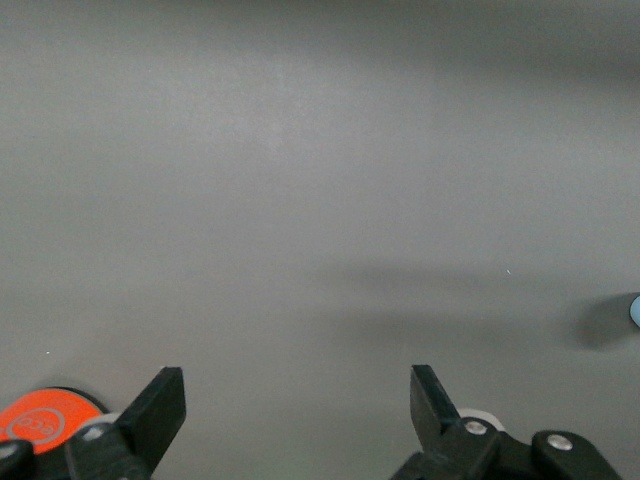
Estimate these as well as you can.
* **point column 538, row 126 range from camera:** 52.4 centimetres.
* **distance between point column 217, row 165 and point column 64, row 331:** 36.3 centimetres.
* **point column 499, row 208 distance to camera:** 54.6 centimetres.
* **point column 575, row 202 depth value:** 54.0 centimetres.
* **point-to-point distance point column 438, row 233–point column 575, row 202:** 19.5 centimetres.
